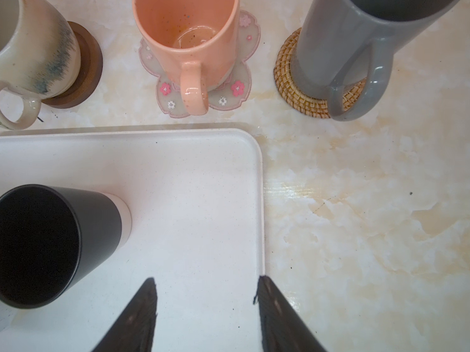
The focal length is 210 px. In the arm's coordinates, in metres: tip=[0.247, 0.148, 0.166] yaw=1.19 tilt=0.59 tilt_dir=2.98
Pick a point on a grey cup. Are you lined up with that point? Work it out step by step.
Grey cup: pixel (352, 38)
Spot straight below the gripper: (222, 230)
Error right in the picture ≈ 0.097 m
Error up in the picture ≈ 0.141 m
Picture right, in the arm's axes = (cos(yaw), sin(yaw)) = (cos(1.19), sin(1.19)) = (0.372, 0.928)
Picture up, in the arm's axes = (-sin(yaw), cos(yaw)) = (-0.928, 0.372)
Move = error right · picture right + error up · picture up = 0.097 · (0.372, 0.928) + 0.141 · (-0.928, 0.372) = (-0.095, 0.142) m
New position = tip + move = (0.247, 0.148) + (-0.095, 0.142) = (0.152, 0.290) m
Distance to move = √((-0.095)² + 0.142²) = 0.171 m
Lined up (within 0.02 m)? 0.171 ≥ 0.02, so no
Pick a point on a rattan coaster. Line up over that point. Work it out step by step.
Rattan coaster: pixel (287, 83)
Spot straight below the gripper: (222, 230)
Error right in the picture ≈ 0.075 m
Error up in the picture ≈ 0.159 m
Picture right, in the arm's axes = (cos(yaw), sin(yaw)) = (cos(1.19), sin(1.19)) = (0.372, 0.928)
Picture up, in the arm's axes = (-sin(yaw), cos(yaw)) = (-0.928, 0.372)
Move = error right · picture right + error up · picture up = 0.075 · (0.372, 0.928) + 0.159 · (-0.928, 0.372) = (-0.120, 0.129) m
New position = tip + move = (0.247, 0.148) + (-0.120, 0.129) = (0.127, 0.277) m
Distance to move = √((-0.120)² + 0.129²) = 0.176 m
Lined up before moving (within 0.02 m)? 0.176 ≥ 0.02, so no
